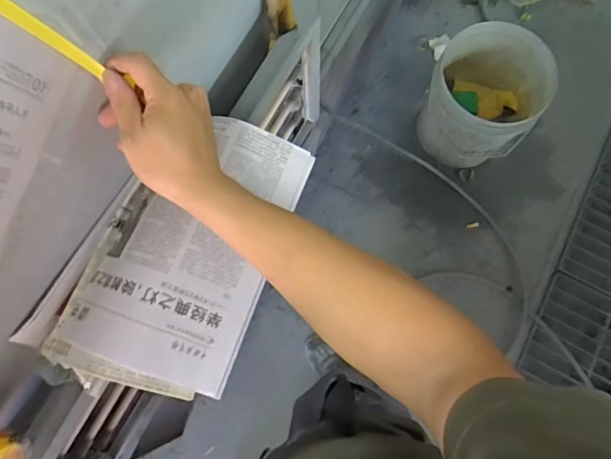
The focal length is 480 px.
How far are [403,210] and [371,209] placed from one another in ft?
0.321

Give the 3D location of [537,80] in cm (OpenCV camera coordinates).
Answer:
(58.5, -37.7, 119.1)

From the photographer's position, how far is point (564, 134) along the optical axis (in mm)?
1574

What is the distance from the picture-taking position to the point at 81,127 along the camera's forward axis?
1.379 feet

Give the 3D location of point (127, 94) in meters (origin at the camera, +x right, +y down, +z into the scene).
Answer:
(-0.147, -0.112, 0.390)

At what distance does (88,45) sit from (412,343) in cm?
33.9

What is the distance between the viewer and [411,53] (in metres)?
1.556

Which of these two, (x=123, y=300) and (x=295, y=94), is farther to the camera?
(x=295, y=94)

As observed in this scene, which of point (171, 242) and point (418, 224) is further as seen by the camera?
point (418, 224)

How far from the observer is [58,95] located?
0.369 metres

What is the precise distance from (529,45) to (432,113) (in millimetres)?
283

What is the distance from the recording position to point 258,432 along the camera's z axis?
1366 mm

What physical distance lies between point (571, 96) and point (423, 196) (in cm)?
60.6

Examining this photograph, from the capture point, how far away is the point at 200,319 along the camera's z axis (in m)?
0.492

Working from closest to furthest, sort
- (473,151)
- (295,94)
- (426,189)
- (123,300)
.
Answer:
(123,300) < (295,94) < (473,151) < (426,189)

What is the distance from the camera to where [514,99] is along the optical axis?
134.9 centimetres

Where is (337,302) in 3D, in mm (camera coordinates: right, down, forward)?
(25, 55, 376)

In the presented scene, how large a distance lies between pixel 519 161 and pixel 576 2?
59.5 centimetres

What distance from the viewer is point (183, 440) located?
53.58 inches

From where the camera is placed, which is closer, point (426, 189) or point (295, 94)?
point (295, 94)

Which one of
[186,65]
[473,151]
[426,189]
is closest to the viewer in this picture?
[186,65]

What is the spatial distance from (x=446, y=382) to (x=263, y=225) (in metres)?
0.178

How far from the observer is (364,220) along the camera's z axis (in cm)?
150.3
